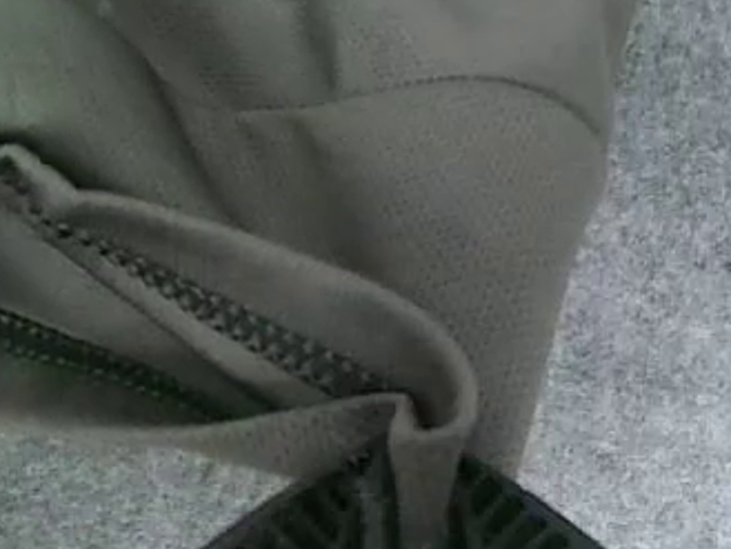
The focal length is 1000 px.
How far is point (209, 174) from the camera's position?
0.21m

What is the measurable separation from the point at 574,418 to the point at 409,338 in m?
0.12

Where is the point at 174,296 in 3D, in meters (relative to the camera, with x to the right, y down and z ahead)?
(-0.033, 0.004, 0.179)

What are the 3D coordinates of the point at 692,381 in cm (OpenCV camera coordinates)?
(8.9, 2.9, 26.4)

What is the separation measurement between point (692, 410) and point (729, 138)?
75mm

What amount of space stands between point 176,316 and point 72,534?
0.11 m

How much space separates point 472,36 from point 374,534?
0.382ft

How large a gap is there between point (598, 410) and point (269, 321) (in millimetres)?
124

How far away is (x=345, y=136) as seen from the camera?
0.684ft

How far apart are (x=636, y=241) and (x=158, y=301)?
0.13m

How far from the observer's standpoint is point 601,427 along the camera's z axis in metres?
0.27

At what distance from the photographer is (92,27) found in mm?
206

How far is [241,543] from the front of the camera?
10.9 centimetres

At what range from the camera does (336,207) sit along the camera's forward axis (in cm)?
20.7

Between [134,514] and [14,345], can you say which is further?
[134,514]

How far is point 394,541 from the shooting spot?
0.419 ft

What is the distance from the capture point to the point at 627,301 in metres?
0.26

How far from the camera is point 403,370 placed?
163 millimetres

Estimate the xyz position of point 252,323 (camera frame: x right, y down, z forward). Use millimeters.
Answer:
(-19, 8, 174)
